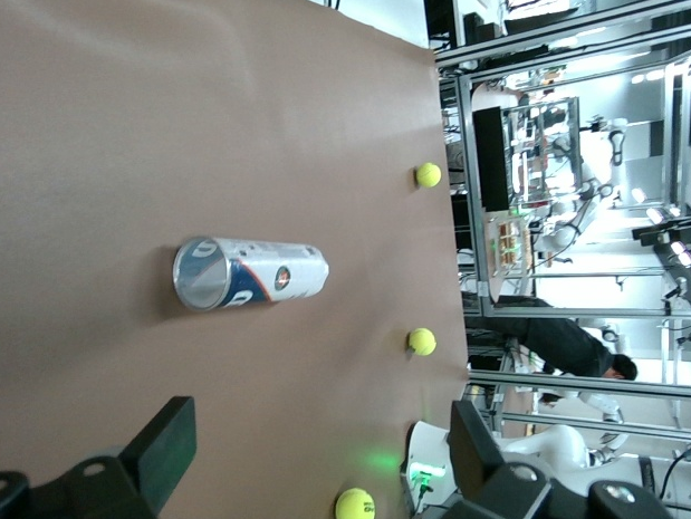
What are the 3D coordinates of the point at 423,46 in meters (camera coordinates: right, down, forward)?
(0.244, -0.667, 1.346)

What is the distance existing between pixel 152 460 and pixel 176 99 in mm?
436

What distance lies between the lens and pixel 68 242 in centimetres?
35.9

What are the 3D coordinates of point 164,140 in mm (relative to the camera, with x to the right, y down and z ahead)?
(-188, -124, 450)

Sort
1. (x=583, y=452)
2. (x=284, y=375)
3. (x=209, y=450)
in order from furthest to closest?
(x=583, y=452) → (x=284, y=375) → (x=209, y=450)

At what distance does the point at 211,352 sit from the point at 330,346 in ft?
0.92

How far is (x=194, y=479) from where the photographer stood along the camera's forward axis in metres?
0.46

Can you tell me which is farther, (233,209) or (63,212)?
(233,209)

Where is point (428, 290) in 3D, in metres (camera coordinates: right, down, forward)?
(0.243, 0.092, 1.269)

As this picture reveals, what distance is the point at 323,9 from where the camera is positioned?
2.525 ft

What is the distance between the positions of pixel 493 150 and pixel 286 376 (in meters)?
1.76

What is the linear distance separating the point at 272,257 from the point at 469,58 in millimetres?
1204

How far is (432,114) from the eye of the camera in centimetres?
140.5

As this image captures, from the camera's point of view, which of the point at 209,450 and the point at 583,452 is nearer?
the point at 209,450

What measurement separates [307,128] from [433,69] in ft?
3.02

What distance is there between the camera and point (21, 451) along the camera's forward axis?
32.2 cm

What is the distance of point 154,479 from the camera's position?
12.1 centimetres

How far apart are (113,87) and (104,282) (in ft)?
0.59

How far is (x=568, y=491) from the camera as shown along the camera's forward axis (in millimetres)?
106

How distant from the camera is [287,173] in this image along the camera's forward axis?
651mm

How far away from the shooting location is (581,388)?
1518 mm

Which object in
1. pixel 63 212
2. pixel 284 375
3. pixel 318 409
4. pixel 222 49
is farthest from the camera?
pixel 318 409

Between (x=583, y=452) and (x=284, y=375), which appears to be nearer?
(x=284, y=375)
